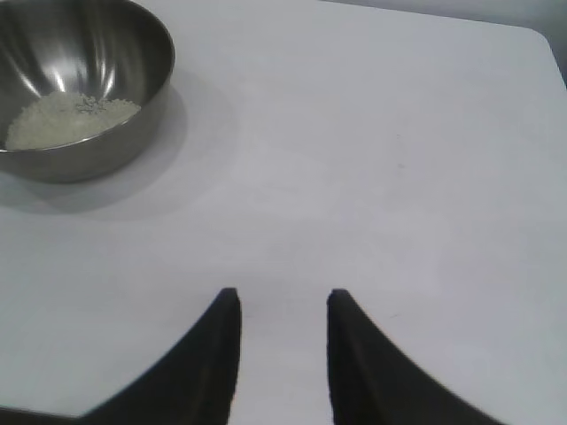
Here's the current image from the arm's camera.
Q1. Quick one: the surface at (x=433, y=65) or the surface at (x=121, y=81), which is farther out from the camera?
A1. the surface at (x=433, y=65)

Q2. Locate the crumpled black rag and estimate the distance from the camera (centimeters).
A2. not in frame

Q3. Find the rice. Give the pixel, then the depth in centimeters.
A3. (x=66, y=117), 44.2 cm

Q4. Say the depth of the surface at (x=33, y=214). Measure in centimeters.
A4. about 38.3 cm

